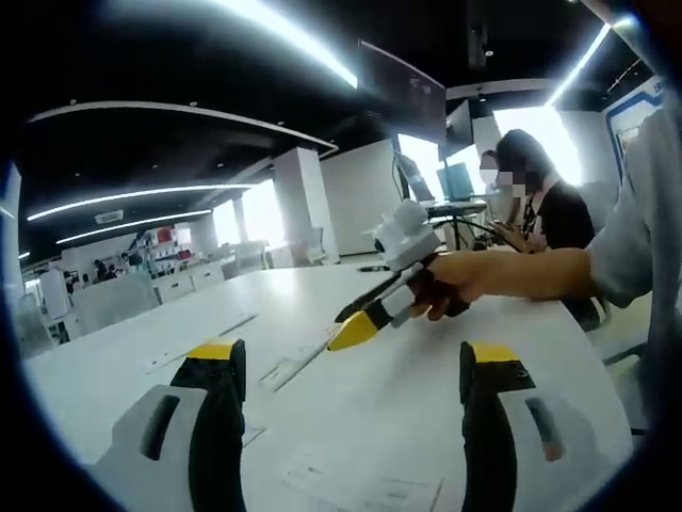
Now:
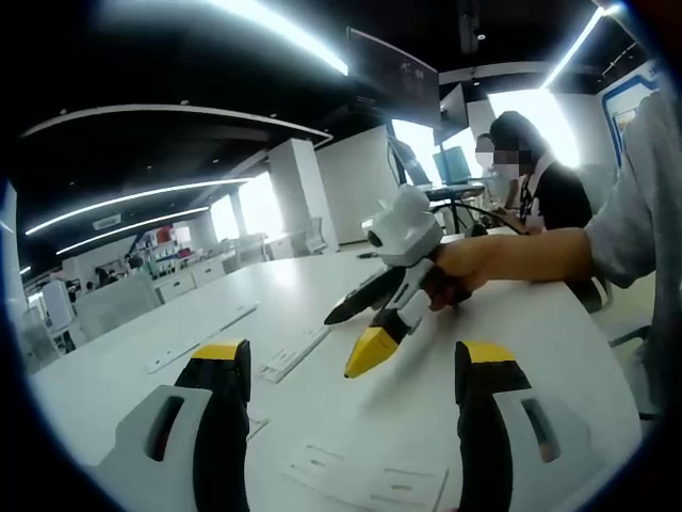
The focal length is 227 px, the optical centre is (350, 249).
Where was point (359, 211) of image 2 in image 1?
[361, 224]
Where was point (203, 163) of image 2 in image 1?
[207, 166]
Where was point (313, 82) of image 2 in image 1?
[322, 92]
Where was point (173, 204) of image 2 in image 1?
[176, 205]
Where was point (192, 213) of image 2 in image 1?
[194, 215]
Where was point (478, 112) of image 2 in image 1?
[484, 129]
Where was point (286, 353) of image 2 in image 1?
[285, 362]
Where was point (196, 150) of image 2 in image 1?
[202, 153]
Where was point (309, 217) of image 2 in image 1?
[311, 226]
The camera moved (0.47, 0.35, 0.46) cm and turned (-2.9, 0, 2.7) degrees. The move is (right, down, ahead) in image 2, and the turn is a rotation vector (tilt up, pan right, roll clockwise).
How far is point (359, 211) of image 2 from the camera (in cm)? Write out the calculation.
In image 1: (361, 224)
Lens distortion: small
Without the rotation = (361, 224) rotated by (2.9, 0, -2.7) degrees = (360, 212)
Disparity in x = 360 - 359 = 1 px, too small to triangulate
Depth by eye ~ 475.5 cm
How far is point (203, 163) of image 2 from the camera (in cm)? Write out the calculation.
In image 1: (207, 166)
Lens distortion: too large to triangulate
Depth by eye ~ 353.0 cm
